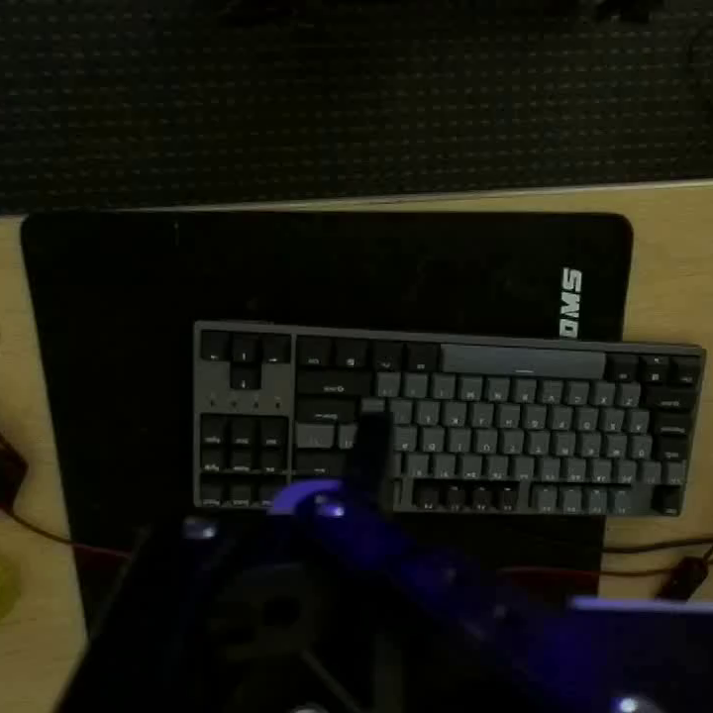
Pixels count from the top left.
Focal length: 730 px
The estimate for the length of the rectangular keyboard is 36.2 centimeters.
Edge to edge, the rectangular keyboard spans 13.3 centimeters.
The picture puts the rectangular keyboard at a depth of 53.5 centimeters.
